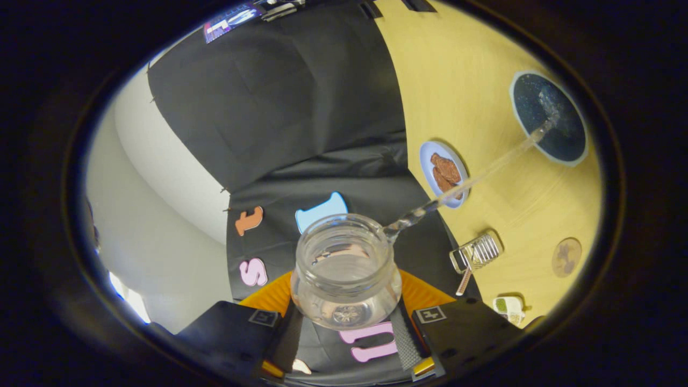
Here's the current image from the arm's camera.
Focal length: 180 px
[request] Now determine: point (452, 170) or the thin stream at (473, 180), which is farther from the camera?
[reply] point (452, 170)
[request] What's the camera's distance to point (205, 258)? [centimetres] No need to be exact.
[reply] roughly 194 cm
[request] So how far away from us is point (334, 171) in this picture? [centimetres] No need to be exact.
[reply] roughly 102 cm
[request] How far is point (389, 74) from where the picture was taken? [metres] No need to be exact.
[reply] roughly 0.70 m
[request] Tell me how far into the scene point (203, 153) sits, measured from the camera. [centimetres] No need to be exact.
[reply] roughly 112 cm
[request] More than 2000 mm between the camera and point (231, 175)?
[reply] no
